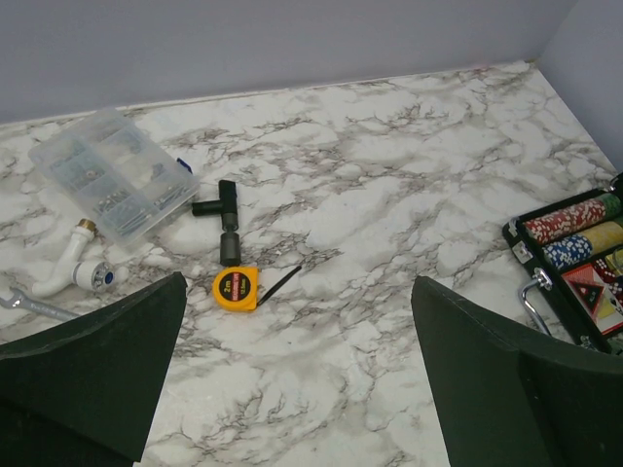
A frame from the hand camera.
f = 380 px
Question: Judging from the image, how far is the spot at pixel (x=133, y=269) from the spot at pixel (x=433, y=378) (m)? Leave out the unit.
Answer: 0.465

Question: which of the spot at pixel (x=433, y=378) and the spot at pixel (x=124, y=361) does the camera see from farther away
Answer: spot at pixel (x=433, y=378)

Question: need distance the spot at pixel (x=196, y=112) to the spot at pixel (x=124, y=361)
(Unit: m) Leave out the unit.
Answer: 0.602

